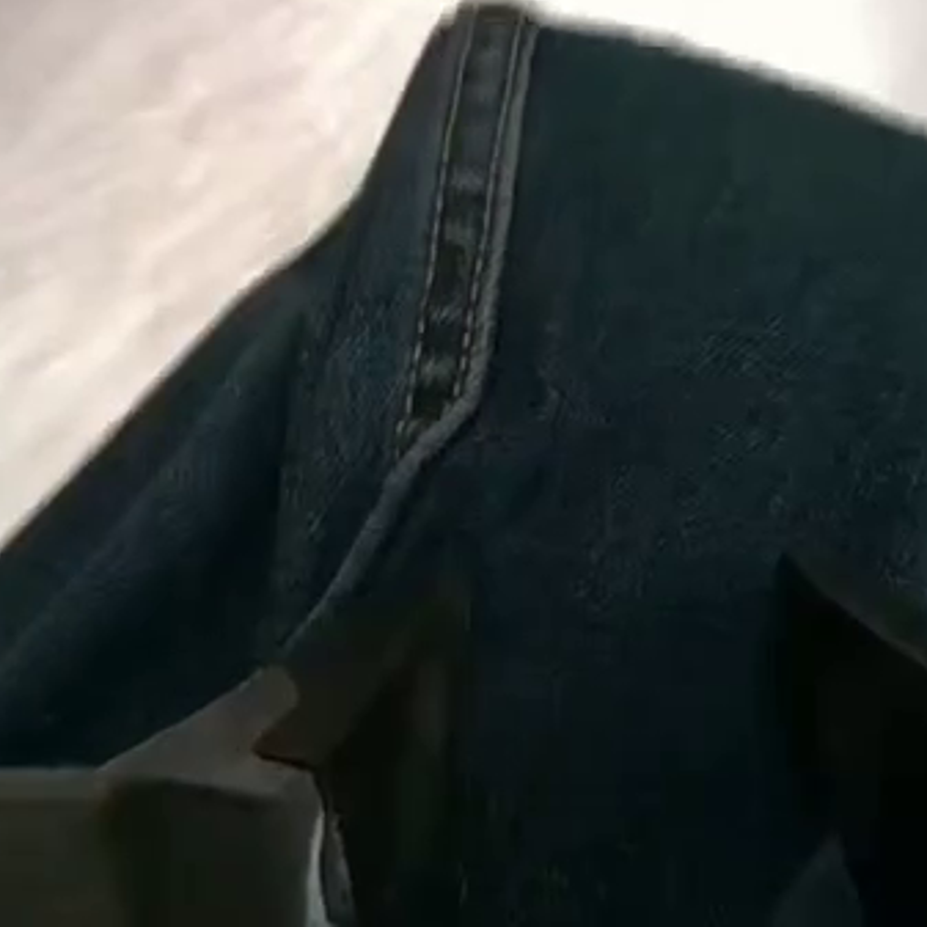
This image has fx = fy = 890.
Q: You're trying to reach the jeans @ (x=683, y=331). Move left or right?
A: Right.
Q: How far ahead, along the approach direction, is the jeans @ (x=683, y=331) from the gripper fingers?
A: 3.8cm.
